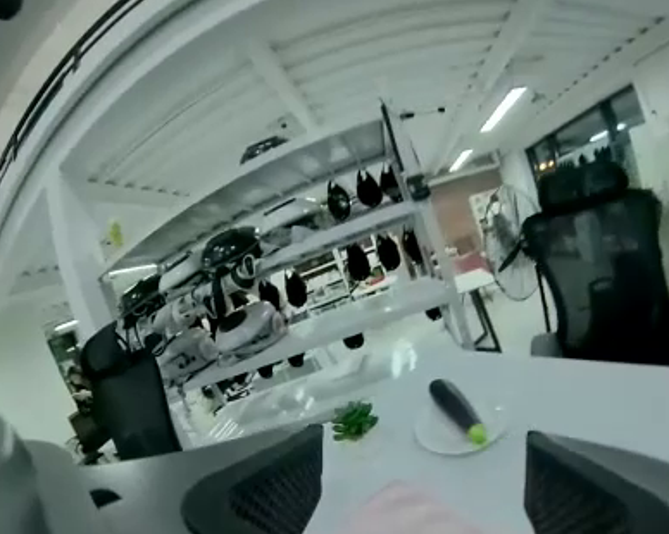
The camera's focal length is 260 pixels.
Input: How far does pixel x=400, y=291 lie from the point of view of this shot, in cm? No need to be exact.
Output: The camera is 142 centimetres from pixel x=400, y=291.
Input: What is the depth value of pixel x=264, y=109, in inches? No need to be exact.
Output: I'd estimate 91 inches.
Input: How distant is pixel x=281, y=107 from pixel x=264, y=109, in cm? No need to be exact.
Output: Close to 16 centimetres.
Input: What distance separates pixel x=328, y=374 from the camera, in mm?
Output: The camera is 1664 millimetres from pixel x=328, y=374.
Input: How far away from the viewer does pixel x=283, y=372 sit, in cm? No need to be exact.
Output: It's 188 centimetres away.
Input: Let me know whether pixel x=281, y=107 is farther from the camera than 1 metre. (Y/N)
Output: Y.
